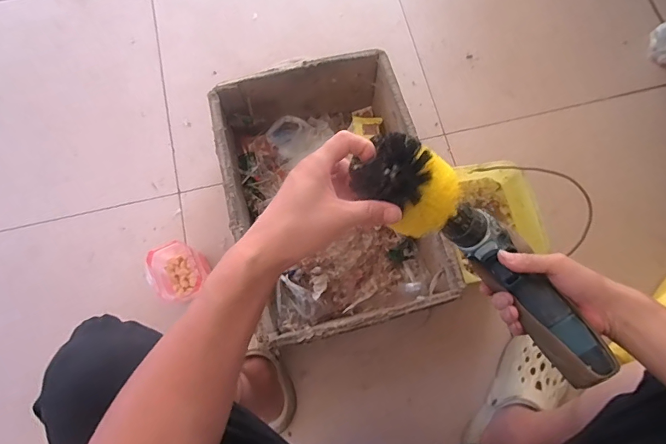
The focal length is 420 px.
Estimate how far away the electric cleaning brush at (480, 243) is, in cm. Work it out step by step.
Opposite edges: (374, 154), (615, 373)
Actual size across the view ≈ 33.3 cm
Size in pixels = √((615 - 374)² + (373 - 154)²) = 326 px
Depth = focal length · actual size / size in pixels = 420 · 33.3 / 326 = 42.9 cm
